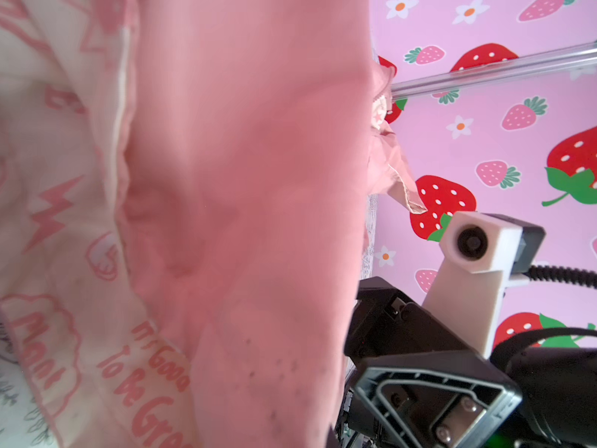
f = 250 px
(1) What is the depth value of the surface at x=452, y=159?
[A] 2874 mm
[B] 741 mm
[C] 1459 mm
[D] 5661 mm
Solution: [B] 741 mm
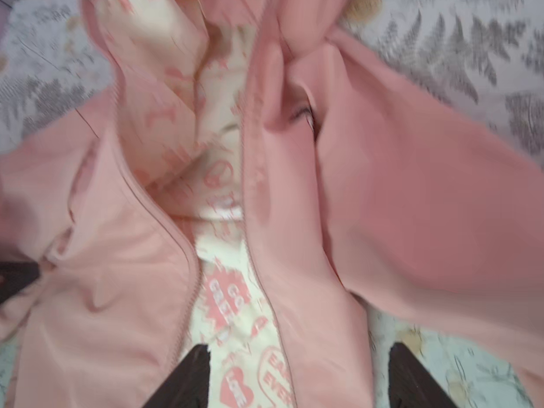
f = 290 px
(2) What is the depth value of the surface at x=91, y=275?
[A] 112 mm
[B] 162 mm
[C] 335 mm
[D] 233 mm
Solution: [C] 335 mm
